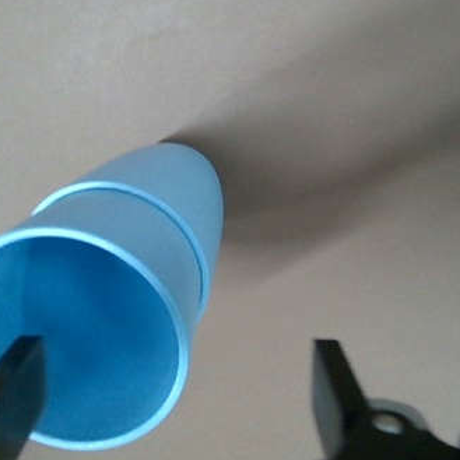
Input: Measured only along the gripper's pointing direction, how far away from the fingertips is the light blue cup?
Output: 8.9 centimetres
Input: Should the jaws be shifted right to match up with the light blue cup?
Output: Nope
